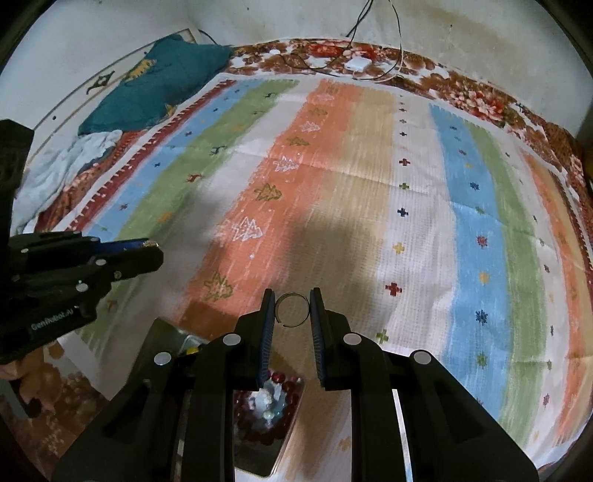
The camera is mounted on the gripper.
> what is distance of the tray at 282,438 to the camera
Approx. 0.151 m.
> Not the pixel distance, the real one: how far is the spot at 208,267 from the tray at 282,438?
Approx. 0.208 m.
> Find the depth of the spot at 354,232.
Approx. 0.279 m.
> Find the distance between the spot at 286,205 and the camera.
Approx. 0.308 m.
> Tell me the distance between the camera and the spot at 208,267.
Approx. 0.264 m.
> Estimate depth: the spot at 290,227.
Approx. 0.287 m.
